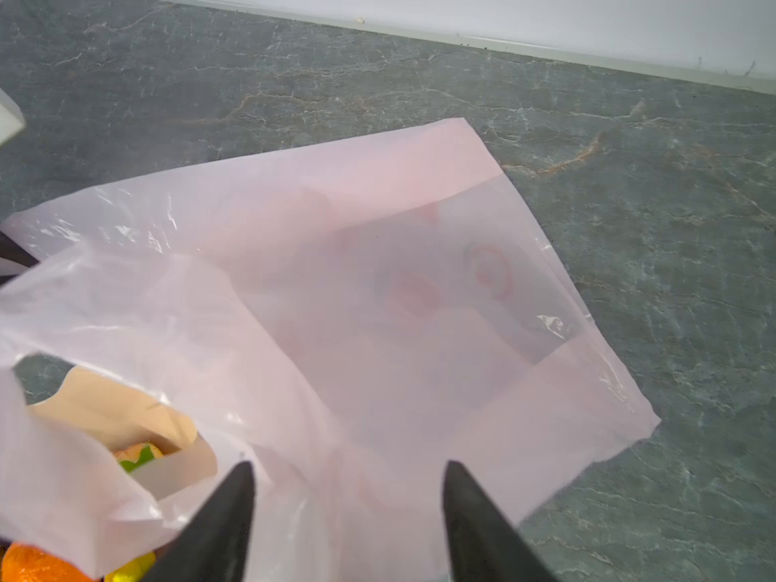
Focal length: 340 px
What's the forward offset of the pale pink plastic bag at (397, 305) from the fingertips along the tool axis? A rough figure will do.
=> 20 cm
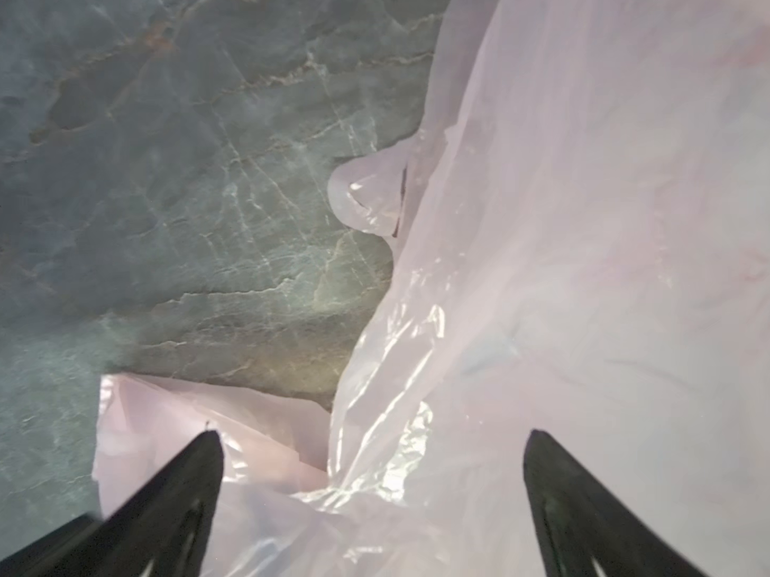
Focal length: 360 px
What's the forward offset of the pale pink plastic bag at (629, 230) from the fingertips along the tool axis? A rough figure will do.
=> 7 cm
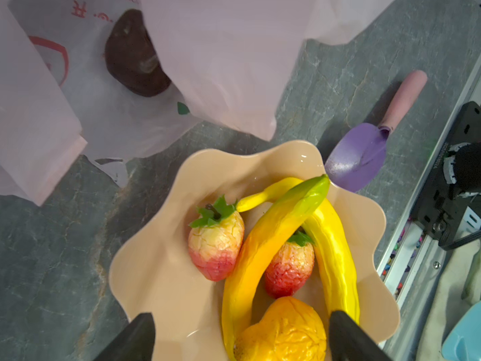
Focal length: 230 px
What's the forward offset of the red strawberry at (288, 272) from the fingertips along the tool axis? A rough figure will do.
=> 10 cm
